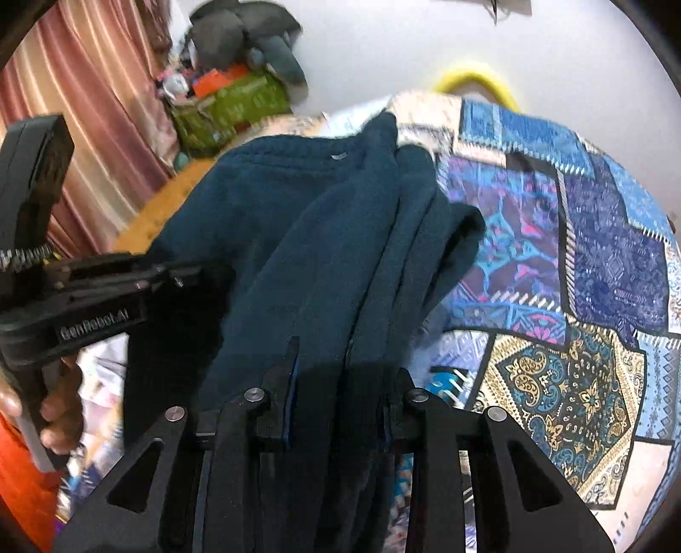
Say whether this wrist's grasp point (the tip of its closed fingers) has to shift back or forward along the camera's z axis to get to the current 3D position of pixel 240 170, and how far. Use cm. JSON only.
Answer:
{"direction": "forward", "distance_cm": 4.2}

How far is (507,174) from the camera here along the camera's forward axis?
28.3 centimetres

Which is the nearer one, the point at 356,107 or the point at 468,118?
the point at 468,118

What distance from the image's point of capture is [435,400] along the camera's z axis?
0.071m

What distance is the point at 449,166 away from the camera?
31.7 centimetres

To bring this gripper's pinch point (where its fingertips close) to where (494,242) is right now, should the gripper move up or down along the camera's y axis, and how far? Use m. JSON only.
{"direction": "up", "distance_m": 0.080}

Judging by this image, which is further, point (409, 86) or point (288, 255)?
point (409, 86)

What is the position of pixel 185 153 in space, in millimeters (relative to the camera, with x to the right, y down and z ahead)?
(-915, -804, 1318)

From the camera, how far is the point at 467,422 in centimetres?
6.2

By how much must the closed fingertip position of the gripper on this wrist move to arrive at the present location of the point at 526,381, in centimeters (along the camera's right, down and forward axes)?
(13.4, 3.3, 0.8)

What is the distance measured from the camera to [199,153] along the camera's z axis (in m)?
1.256

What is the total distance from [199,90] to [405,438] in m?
1.387

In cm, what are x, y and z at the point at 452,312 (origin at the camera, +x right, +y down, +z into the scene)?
(9.5, 2.4, 19.2)

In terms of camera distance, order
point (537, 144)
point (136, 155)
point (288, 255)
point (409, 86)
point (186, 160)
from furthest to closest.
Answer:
point (186, 160), point (136, 155), point (409, 86), point (537, 144), point (288, 255)

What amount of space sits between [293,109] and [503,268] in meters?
1.504

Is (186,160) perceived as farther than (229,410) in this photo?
Yes

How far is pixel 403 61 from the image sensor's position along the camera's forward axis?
2.655ft

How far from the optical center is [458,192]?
302mm

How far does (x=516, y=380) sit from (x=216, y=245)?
0.230m

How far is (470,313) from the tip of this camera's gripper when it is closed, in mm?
123

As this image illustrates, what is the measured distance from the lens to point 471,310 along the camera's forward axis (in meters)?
0.190

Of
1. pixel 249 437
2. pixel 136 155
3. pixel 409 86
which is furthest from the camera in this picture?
pixel 136 155

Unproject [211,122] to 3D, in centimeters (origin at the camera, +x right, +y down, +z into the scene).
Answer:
(-58.5, -77.3, 100.5)

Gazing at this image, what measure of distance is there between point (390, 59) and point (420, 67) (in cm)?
13.7

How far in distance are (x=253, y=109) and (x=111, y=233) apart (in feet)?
3.351

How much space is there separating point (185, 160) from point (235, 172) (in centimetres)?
162.8

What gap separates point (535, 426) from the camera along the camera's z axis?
11.7 centimetres
